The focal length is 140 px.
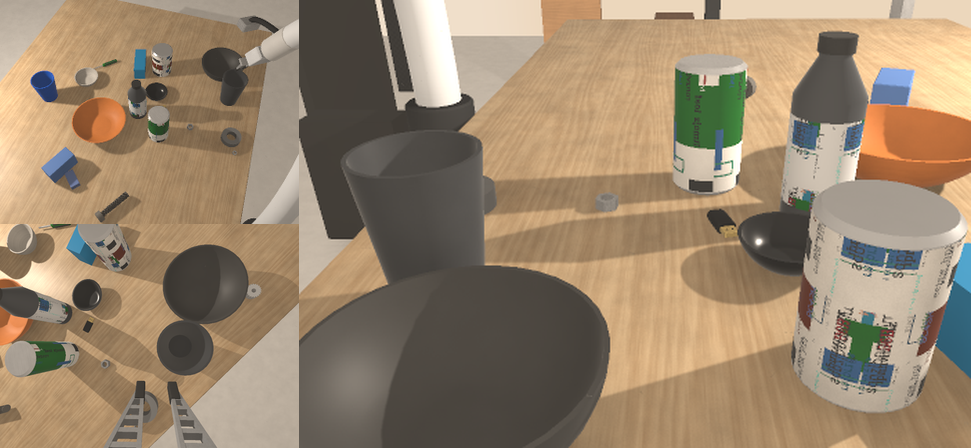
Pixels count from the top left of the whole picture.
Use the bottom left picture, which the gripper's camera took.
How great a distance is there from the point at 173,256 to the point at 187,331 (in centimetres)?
19.8

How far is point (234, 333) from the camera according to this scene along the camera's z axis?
0.30m

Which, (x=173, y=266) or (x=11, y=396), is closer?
(x=173, y=266)

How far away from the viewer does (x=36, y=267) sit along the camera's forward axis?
0.40 meters

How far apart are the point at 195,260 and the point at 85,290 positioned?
0.28 meters

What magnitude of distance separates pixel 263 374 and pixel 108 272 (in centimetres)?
104.8

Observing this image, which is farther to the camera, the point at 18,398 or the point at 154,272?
the point at 18,398

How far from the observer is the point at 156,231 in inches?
13.39

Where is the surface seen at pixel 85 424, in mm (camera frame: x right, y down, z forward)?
(-163, 225, 343)

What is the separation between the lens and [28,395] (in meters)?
0.38

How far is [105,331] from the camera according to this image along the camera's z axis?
0.35 m

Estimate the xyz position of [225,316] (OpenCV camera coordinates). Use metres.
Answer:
(0.142, -0.037, 0.253)

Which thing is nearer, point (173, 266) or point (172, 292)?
point (173, 266)

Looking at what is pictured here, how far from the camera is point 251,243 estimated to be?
301 mm

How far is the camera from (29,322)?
34.4 cm

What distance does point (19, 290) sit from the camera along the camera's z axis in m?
0.25

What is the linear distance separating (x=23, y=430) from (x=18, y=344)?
300 millimetres
